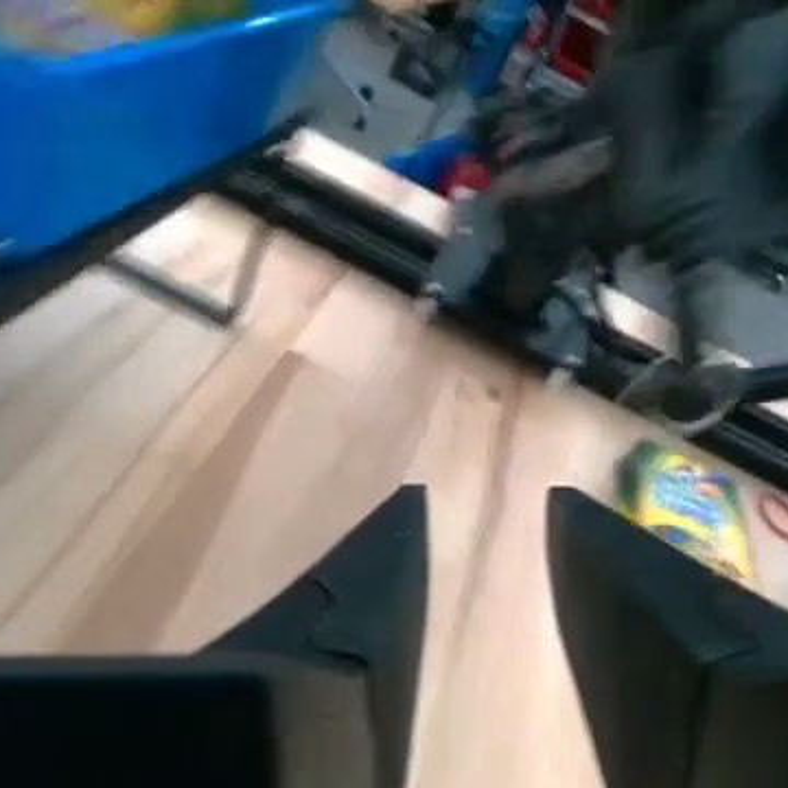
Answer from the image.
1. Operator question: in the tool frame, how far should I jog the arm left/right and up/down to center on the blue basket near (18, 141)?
Move 4.0 in left and 2.2 in up.
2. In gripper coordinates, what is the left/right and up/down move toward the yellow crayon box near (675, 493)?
It's 5.5 in right and 5.7 in down.
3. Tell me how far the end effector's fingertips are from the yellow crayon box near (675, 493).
Close to 13.8 in.
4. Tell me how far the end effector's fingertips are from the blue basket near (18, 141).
Close to 5.3 in.
